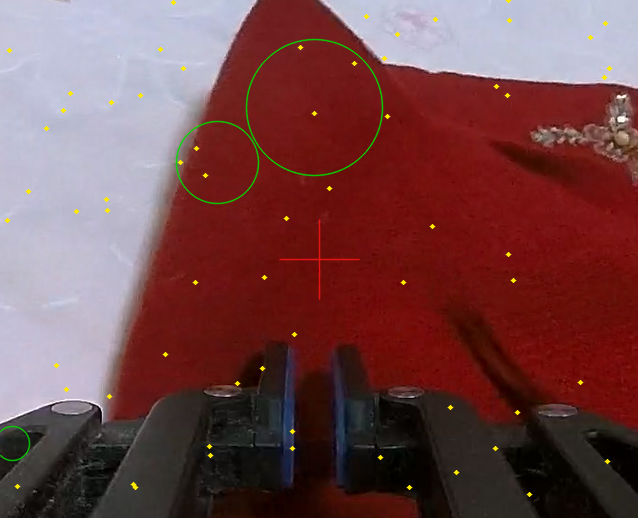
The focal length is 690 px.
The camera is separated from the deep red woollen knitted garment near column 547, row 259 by 18.9 cm.
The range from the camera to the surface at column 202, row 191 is 17.2 cm.
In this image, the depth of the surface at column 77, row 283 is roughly 18.4 cm.
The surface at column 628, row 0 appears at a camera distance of 34.3 cm.
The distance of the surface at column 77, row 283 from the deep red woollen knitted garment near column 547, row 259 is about 13.2 cm.
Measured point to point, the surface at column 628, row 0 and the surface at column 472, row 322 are 26.9 cm apart.
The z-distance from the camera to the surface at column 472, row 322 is 17.5 cm.
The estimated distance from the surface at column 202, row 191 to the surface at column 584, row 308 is 10.8 cm.
